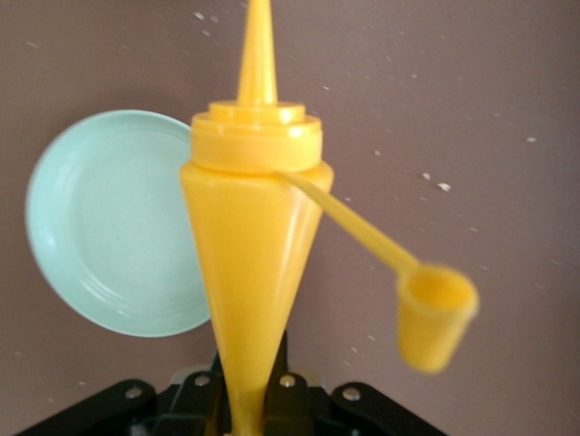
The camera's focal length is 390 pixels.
Could you tell me how far apart the yellow squeeze bottle at (250, 261) and the spot at pixel (5, 134) really are?
A: 14 inches
B: 10 inches
A
Please report the distance between the lens and the spot at pixel (429, 32).
A: 12 inches
B: 7 inches
A
Tell me the distance from the viewpoint to the yellow squeeze bottle at (250, 261).
A: 6 inches
B: 4 inches
B
Which lies at the greater depth: the spot at pixel (215, 245) or the spot at pixel (538, 120)?
A: the spot at pixel (538, 120)
B: the spot at pixel (215, 245)
A
If I drew a straight line from the spot at pixel (136, 218) to the spot at pixel (503, 185), how long would it be?
A: 13 inches
B: 26 inches
C: 6 inches
A
